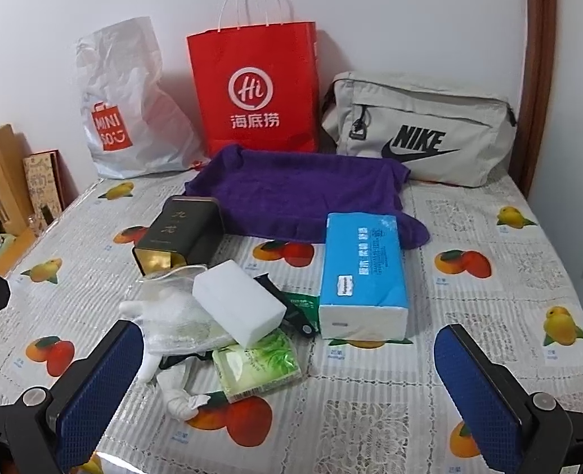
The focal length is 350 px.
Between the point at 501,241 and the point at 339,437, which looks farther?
the point at 501,241

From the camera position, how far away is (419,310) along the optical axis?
37.4cm

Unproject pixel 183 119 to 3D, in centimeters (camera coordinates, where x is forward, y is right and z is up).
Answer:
(66.1, -22.2, 24.0)

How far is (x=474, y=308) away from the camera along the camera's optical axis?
36.8 cm

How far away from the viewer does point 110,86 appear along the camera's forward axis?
53.7 cm

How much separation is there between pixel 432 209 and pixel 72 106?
925 mm

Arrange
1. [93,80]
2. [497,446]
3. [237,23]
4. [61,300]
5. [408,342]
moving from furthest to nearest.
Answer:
1. [237,23]
2. [93,80]
3. [61,300]
4. [408,342]
5. [497,446]

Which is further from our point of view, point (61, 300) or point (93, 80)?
point (93, 80)

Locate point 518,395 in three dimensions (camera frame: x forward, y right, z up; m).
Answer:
(0.069, 0.058, -0.041)

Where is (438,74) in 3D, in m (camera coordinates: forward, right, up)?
(0.644, 0.320, 0.350)

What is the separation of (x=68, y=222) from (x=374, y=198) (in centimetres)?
56.8

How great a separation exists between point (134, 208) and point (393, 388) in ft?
1.715

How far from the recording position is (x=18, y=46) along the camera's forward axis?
25.97 inches

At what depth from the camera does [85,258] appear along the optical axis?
1.589 feet

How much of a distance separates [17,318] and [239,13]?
2.295 feet

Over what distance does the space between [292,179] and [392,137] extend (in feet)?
0.641

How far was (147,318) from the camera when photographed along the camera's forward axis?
12.77 inches

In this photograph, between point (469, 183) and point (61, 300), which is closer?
point (61, 300)

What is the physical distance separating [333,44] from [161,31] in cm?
38.9

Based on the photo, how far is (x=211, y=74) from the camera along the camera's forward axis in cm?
59.3

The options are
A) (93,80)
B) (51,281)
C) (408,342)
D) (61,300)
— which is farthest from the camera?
(93,80)

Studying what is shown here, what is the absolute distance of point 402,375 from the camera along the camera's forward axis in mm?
309

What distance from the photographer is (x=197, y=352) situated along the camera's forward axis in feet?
1.020
